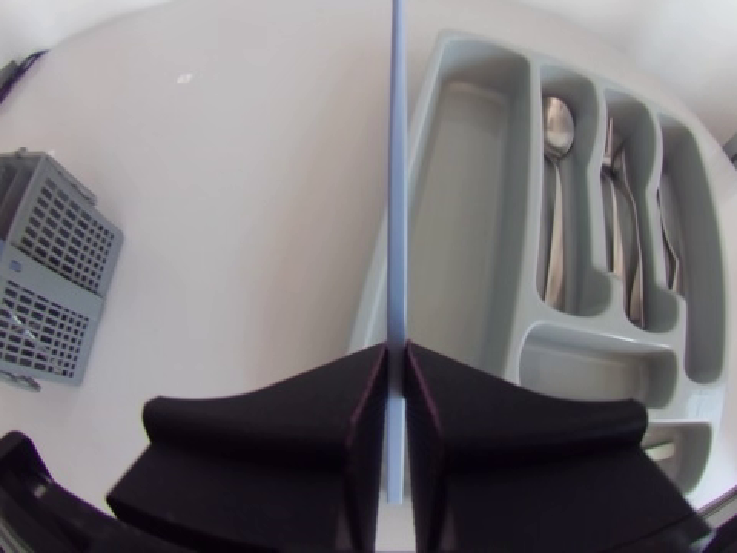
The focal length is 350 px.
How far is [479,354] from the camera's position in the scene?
0.689ft

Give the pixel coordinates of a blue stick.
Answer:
(398, 183)

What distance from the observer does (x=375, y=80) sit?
30.4 centimetres

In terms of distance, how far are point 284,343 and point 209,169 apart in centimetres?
16.8

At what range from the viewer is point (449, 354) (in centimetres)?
21.5

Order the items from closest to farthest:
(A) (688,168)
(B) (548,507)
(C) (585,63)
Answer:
(B) (548,507) < (A) (688,168) < (C) (585,63)

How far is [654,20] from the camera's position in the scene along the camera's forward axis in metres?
0.307

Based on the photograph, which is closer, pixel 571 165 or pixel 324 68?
pixel 571 165

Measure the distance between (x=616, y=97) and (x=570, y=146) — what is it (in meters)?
0.075

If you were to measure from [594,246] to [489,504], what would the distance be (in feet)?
0.766

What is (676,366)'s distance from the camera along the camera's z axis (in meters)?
0.160

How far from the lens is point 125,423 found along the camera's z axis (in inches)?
7.99

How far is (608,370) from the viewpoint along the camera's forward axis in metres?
0.194

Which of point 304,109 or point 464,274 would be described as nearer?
point 464,274

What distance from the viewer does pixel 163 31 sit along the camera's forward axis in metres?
0.382

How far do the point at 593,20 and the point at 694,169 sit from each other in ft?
1.182

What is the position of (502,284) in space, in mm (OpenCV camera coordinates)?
(84, 6, 207)

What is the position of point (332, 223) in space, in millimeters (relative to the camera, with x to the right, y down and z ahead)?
(-26, -38, 251)
